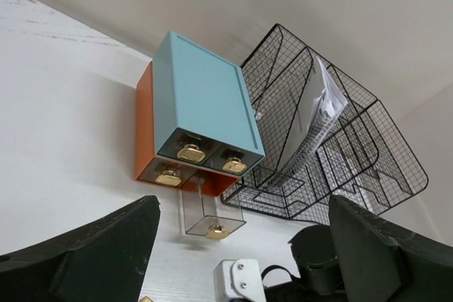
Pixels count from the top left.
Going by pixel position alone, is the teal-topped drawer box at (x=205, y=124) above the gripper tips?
Yes.
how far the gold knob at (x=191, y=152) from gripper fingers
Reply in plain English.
The distance from the fingertips to the gold knob at (x=191, y=152) is 30.6 cm.
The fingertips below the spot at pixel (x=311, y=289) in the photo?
No.
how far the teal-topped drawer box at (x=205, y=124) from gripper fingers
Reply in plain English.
The distance from the fingertips to the teal-topped drawer box at (x=205, y=124) is 32.1 cm.
